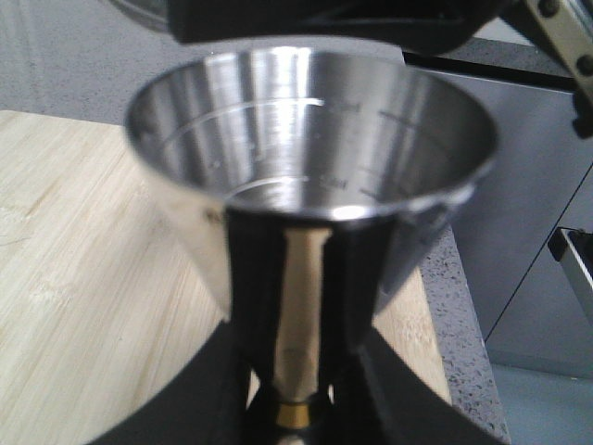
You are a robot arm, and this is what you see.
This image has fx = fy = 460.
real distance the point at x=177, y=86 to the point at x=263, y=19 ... 2.1 cm
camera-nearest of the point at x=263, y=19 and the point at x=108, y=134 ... the point at x=263, y=19
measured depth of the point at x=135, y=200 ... 25.6 cm
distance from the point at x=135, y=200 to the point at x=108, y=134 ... 7.8 cm
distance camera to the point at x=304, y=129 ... 10.7 cm
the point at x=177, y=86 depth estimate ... 8.8 cm
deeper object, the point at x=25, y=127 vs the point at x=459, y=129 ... the point at x=25, y=127
